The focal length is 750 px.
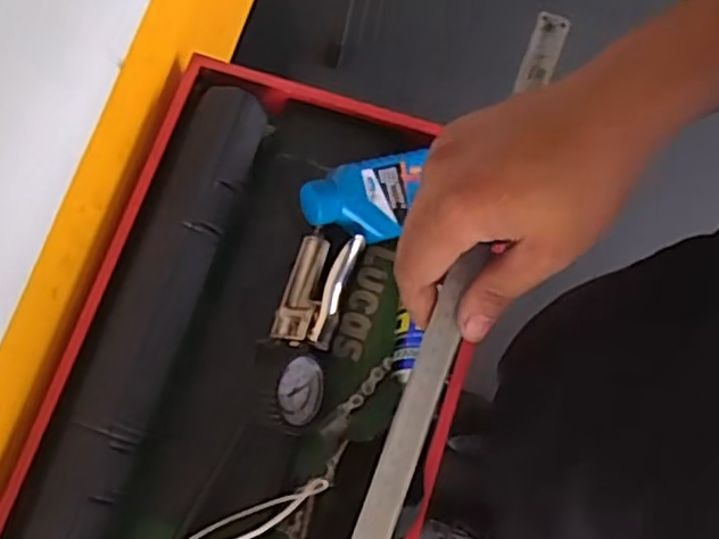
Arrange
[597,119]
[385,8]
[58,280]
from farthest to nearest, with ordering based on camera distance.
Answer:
[385,8] > [58,280] > [597,119]

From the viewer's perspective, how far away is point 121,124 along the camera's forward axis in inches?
25.89

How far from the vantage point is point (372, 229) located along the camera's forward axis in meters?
0.69

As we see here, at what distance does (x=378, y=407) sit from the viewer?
679mm

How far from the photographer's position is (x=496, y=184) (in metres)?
0.34

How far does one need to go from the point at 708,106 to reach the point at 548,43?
10.4 cm

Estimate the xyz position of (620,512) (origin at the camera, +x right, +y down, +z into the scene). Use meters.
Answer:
(0.130, 0.121, 0.381)

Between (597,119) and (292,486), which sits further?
(292,486)

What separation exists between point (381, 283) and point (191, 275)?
18.5 cm

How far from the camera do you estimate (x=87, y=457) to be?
0.60 metres

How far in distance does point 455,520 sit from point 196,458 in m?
0.70

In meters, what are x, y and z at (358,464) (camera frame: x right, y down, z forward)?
(-0.001, 0.174, 0.668)

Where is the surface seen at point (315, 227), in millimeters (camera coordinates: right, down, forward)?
(-41, -38, 691)

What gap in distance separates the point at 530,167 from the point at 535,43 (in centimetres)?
12.3

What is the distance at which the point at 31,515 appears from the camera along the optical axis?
582mm

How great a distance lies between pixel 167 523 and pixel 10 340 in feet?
0.67

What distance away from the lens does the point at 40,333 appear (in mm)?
615

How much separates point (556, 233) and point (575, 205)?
1.5 centimetres

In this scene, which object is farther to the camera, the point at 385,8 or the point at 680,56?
the point at 385,8

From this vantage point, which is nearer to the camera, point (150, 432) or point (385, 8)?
point (150, 432)

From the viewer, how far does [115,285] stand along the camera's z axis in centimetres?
64.6

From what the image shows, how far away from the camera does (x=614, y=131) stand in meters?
0.34

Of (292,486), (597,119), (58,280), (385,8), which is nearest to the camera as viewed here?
(597,119)
